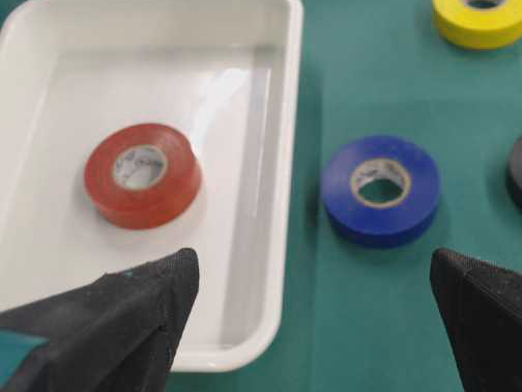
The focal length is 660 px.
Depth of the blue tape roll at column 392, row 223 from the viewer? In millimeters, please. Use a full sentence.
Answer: The blue tape roll at column 392, row 223 appears at a camera distance of 398 mm.
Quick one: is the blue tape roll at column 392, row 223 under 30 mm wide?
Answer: no
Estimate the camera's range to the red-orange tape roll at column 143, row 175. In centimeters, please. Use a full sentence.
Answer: Measured from the camera, the red-orange tape roll at column 143, row 175 is 44.7 cm away.
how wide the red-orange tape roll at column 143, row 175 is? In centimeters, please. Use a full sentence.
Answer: The real-world width of the red-orange tape roll at column 143, row 175 is close to 7.0 cm.
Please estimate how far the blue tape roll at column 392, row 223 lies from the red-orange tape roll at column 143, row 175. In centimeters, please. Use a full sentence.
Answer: The straight-line distance between the blue tape roll at column 392, row 223 and the red-orange tape roll at column 143, row 175 is 17.3 cm.
